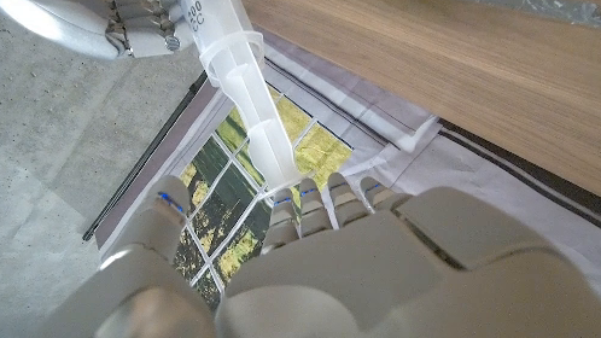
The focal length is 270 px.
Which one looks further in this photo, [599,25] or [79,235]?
[79,235]

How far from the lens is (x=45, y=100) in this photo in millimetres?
711

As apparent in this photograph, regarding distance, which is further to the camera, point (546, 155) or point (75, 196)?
point (75, 196)

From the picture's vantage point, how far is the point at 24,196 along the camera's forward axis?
78.7 cm

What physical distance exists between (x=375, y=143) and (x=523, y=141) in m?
0.222

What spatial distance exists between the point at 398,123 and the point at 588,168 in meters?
0.263

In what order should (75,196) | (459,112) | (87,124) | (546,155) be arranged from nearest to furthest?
(546,155) → (459,112) → (87,124) → (75,196)

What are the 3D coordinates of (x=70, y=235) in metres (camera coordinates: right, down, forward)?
(-0.766, 0.205, 0.919)

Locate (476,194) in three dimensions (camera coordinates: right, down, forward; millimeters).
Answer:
(271, 37, 410)

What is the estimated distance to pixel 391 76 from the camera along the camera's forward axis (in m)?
0.481

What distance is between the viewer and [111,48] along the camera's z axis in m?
0.239

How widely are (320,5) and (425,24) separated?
0.660 feet

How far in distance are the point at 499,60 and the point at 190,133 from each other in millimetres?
766

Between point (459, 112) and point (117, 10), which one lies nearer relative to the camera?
point (117, 10)

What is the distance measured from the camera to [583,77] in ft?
0.751

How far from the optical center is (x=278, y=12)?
2.002 feet

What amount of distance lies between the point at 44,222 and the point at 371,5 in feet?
3.513

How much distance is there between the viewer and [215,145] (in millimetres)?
741

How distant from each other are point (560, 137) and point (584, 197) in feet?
0.382

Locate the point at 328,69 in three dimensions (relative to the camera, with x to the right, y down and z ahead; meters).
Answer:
(0.068, -0.217, 0.639)

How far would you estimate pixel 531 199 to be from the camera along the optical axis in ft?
1.242

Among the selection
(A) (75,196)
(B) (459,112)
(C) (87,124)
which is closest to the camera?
(B) (459,112)

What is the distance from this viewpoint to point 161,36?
257 mm
